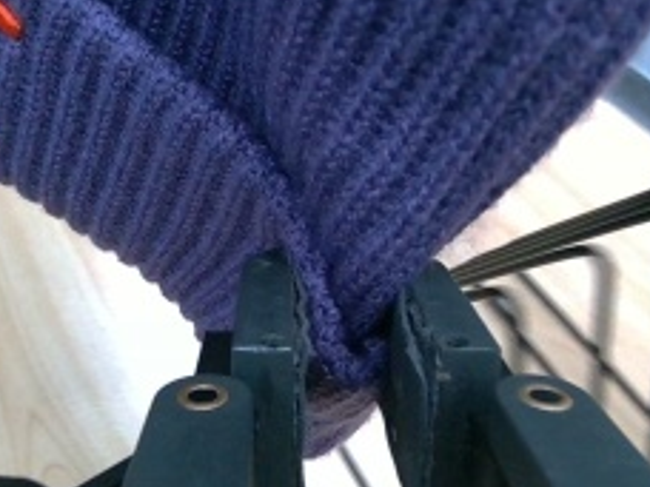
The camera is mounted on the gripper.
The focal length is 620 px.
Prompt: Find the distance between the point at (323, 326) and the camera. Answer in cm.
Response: 8.8

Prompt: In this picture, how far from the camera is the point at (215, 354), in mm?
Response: 79

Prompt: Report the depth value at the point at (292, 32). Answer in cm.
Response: 7.8

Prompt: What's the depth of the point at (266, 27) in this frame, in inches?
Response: 3.3

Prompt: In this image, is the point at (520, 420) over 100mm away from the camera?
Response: no

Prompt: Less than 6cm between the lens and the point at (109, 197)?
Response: no

